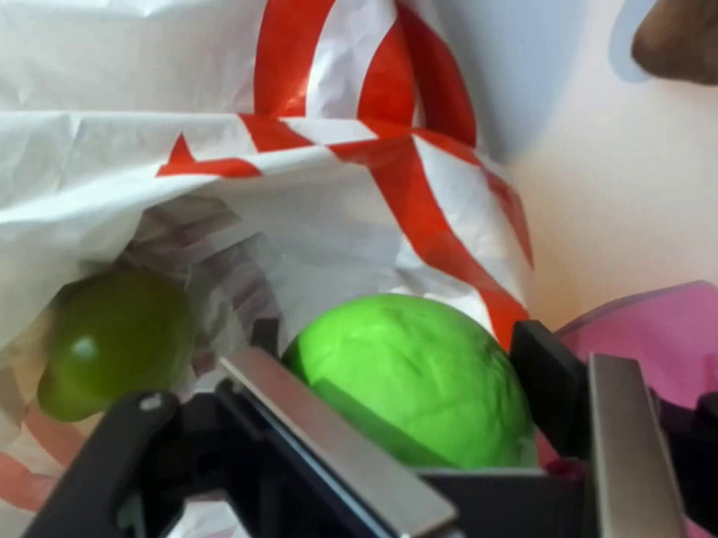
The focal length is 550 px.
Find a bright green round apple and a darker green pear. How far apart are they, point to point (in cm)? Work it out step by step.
Bright green round apple: pixel (413, 379), depth ≈ 12.3 cm
Darker green pear: pixel (120, 346), depth ≈ 24.6 cm
Offset in the image plane ≈ 10.5 cm
Depth offset = 24.6 − 12.3 = 12.3 cm
Straight-line distance = √(offset in the image plane² + depth offset²) = √(10.5² + 12.3²) = 16.2 cm
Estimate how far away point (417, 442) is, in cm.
11.7
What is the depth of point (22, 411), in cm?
28.5
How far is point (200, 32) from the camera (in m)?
0.192
